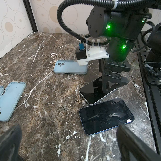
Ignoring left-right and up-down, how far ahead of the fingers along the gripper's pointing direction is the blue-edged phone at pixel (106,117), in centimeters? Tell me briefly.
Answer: Close to 13.6 centimetres.
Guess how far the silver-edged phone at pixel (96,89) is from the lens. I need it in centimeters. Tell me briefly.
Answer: The depth is 35.2 centimetres.
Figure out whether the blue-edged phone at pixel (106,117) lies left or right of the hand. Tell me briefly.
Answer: From what I can see, right.
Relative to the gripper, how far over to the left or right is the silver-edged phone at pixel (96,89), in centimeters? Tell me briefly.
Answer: 10.1 centimetres right or so.
